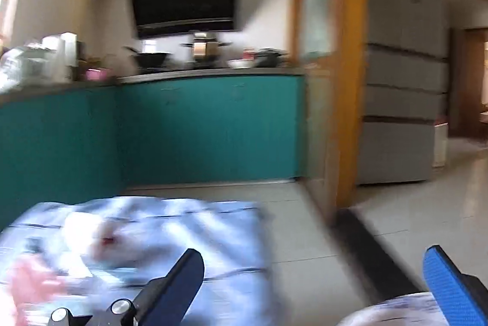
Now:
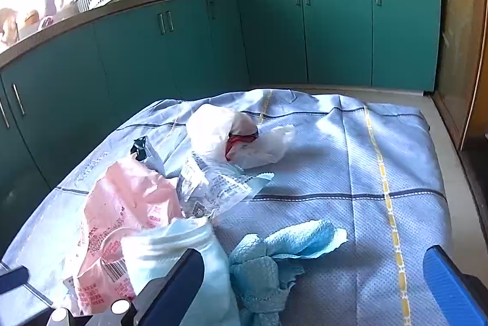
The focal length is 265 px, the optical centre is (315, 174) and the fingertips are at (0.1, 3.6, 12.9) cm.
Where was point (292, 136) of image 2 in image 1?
[146, 237]
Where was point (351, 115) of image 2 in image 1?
[194, 215]
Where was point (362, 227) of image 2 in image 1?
[199, 303]
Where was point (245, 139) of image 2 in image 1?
[109, 241]
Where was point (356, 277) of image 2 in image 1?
out of view
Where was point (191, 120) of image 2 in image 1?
[67, 224]
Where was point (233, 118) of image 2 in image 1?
[101, 224]
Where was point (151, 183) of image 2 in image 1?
[47, 276]
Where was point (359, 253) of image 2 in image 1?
[196, 321]
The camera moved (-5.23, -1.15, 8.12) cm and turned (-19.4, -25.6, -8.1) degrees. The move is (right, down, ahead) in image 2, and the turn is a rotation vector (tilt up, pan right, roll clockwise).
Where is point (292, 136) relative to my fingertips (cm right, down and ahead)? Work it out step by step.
In image 1: (146, 237)
Lens distortion: too large to triangulate
Estimated depth ≈ 29.7 cm
Right of the camera = (x - centre x) * depth / focal length = (292 - 315) * 29.7 / 265 = -2.6 cm
Down from the camera = (y - centre y) * depth / focal length = (136 - 174) * 29.7 / 265 = -4.3 cm
Offset = (right, down, depth) - fingertips = (-2.6, -4.3, 29.7) - (0.1, 3.6, 12.9) = (-2.7, -7.9, 16.8) cm
Would closing now pinch that exact spot? no
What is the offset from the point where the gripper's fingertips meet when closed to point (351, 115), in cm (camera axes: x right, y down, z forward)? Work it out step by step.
In image 1: (194, 215)
Lens distortion: too large to triangulate
Estimated depth ≈ 35.8 cm
Right of the camera ≈ 5.0 cm
Down from the camera ≈ -8.2 cm
Offset = (right, down, depth) - fingertips = (5.0, -8.2, 35.8) - (0.1, 3.6, 12.9) = (4.9, -11.8, 22.9) cm
Would closing now pinch that exact spot? no
